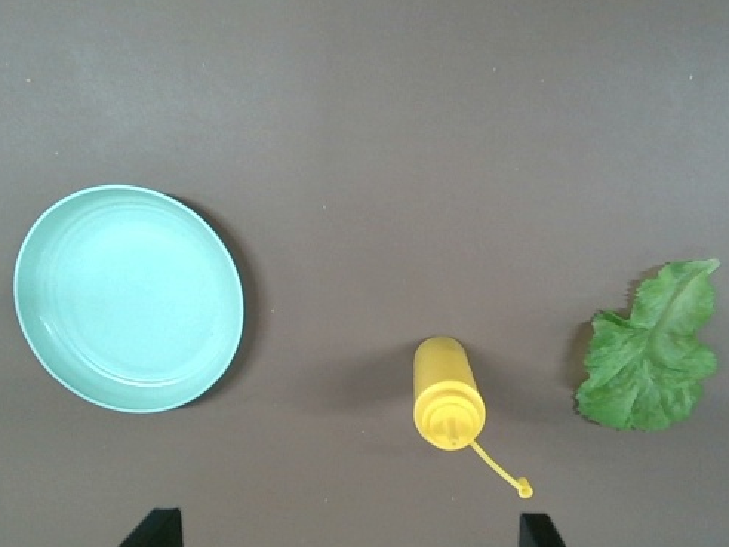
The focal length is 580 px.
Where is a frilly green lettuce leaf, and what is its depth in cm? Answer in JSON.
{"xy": [651, 353], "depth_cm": 49.9}
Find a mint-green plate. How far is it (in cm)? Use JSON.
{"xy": [128, 297], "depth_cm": 50.7}
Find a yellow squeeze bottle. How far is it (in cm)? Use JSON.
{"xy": [446, 392], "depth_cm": 37.8}
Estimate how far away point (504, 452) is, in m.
0.536
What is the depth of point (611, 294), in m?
0.500
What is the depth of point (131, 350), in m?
0.517
